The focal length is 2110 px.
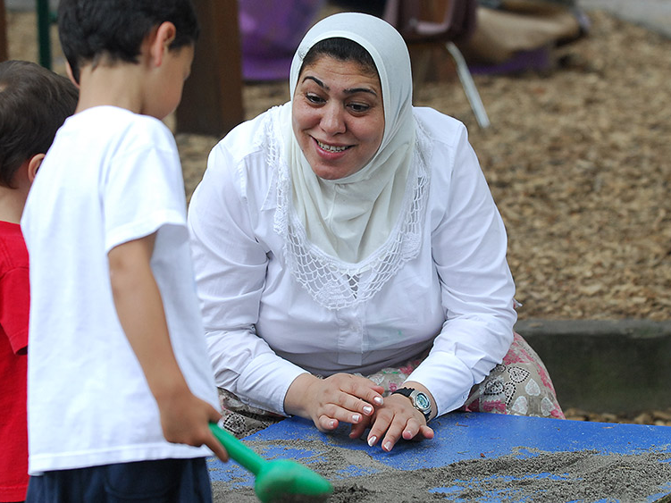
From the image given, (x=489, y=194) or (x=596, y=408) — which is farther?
(x=596, y=408)

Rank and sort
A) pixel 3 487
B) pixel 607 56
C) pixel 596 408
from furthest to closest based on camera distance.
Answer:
pixel 607 56 > pixel 596 408 > pixel 3 487

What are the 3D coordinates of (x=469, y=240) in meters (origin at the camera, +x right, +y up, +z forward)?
(0.33, 0.03, 5.27)

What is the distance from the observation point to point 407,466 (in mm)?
4502

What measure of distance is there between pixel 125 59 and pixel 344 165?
1.86 metres

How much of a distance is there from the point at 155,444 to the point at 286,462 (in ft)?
0.74

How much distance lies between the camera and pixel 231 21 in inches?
423

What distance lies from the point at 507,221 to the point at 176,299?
6788 millimetres

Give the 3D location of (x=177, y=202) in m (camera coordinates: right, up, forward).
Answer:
(-0.23, 0.07, 2.99)

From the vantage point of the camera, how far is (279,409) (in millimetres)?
5073

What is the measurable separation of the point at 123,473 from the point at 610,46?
14.6 m

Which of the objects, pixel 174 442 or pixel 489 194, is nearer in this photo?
pixel 174 442

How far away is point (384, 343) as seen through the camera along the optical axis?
5306mm

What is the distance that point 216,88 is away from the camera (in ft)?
35.7

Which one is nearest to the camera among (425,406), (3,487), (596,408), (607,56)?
(3,487)

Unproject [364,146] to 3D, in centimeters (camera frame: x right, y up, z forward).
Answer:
(7, 25, 495)

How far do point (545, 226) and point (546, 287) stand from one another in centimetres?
126

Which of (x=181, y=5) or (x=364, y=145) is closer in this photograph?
(x=181, y=5)

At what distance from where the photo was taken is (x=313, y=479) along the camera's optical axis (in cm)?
319

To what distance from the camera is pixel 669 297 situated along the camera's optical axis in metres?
8.11

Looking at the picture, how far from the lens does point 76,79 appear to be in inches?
132

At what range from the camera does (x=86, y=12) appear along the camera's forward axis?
10.2ft

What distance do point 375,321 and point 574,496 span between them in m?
1.17
